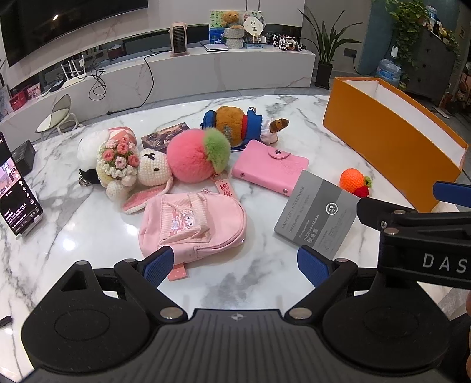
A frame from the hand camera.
Should the pink-green pompom go down or up in the frame in order to reach the pink mini backpack at column 191, row 227?
Down
Moving the brown plush bear toward the orange box at column 391, row 141: is that a move to the left or to the right in this view?
Right
Across the image, toward the orange box at column 391, row 141, which way does the crochet bunny need to go? Left or right?
Right
When the pink mini backpack at column 191, row 227 is moved to the orange box at column 391, row 141, is the motion up or down in the image?
Up
The orange box at column 391, row 141 stays put; if you carried the pink mini backpack at column 191, row 227 there, would you move it right or left across the image?
Right
what move in the camera's directions, left/right, up/down and forward/back, gets the pink-green pompom at column 197, row 153 to where the brown plush bear at column 238, row 124 is? No need to be exact.
5 centimeters right, 6 centimeters up, 6 centimeters forward
